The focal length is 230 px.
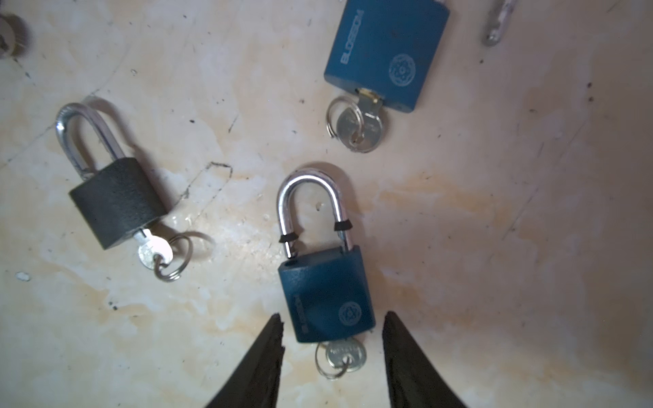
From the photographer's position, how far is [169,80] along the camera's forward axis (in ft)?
0.333

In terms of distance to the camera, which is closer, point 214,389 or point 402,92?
point 402,92

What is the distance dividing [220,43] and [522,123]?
0.132 metres

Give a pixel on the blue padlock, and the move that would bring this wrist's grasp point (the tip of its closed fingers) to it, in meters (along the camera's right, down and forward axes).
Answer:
[327, 300], offset (-0.001, -0.011, 0.001)

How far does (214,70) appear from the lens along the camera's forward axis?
0.328ft

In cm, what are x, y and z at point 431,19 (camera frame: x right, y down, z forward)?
(3.6, -6.1, 8.2)

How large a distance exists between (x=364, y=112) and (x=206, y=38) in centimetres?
7.4

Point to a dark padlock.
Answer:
(116, 208)

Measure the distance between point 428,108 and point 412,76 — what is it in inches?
0.74

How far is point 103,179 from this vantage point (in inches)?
3.82

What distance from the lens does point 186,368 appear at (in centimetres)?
12.3

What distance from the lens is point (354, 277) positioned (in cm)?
9.5

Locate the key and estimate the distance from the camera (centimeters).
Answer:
(345, 353), 11.3 centimeters

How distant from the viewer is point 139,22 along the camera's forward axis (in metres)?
0.099

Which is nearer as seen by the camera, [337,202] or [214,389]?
[337,202]

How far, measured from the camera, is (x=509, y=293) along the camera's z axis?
10.8 cm

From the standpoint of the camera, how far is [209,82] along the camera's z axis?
3.97 inches

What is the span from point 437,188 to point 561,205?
0.179 ft

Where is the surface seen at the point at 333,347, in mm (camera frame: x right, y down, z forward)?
(1, 69, 113)
